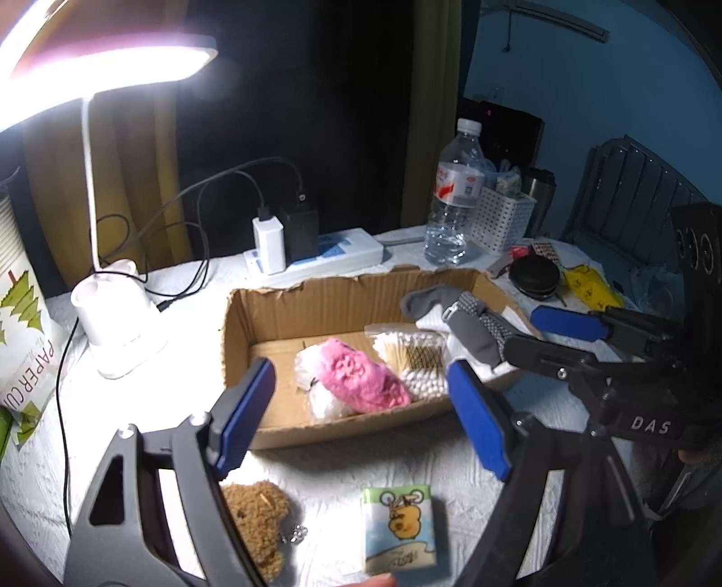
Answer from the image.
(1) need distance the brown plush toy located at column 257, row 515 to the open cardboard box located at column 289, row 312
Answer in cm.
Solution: 17.7 centimetres
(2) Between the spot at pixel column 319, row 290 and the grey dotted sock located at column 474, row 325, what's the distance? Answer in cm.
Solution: 14.3 centimetres
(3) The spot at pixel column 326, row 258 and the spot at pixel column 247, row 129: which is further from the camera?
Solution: the spot at pixel column 247, row 129
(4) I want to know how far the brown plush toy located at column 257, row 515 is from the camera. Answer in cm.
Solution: 11.9 centimetres
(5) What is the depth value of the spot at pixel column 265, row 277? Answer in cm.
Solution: 32.0 centimetres
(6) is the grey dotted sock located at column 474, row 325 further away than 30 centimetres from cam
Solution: no
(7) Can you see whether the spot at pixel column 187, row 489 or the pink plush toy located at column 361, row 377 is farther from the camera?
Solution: the pink plush toy located at column 361, row 377
